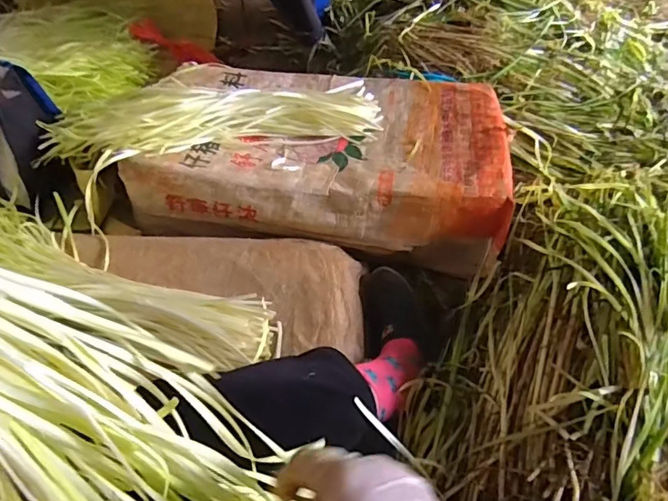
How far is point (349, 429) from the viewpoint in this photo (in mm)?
556

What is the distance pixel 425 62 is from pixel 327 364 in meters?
0.745

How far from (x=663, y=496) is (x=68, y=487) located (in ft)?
1.790

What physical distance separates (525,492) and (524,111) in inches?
30.99

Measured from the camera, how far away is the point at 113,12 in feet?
4.815

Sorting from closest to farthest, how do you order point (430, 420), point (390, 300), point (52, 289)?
point (52, 289) → point (430, 420) → point (390, 300)

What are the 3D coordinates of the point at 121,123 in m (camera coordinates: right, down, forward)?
(-0.364, -0.217, 0.847)

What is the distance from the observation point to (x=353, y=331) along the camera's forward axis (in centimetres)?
72.8

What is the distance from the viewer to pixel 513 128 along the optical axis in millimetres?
1038

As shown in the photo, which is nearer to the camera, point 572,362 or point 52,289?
point 52,289

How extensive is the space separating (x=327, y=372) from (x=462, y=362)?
23.4 centimetres

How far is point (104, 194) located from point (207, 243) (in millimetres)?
244

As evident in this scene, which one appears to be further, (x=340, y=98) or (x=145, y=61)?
(x=145, y=61)

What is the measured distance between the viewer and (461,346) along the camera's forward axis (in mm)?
724

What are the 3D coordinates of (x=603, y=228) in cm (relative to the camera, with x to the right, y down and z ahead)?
(37.0, -3.0, 68.7)

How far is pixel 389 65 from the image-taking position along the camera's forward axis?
1066mm

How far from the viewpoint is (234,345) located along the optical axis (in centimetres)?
66.9

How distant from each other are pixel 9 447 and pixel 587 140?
1.130 m

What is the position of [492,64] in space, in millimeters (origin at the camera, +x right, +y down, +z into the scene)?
(333, -390, 1048)

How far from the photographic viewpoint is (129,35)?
52.91 inches

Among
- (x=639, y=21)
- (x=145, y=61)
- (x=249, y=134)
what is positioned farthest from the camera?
(x=639, y=21)

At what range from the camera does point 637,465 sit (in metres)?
0.505

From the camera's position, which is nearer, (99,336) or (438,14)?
(99,336)
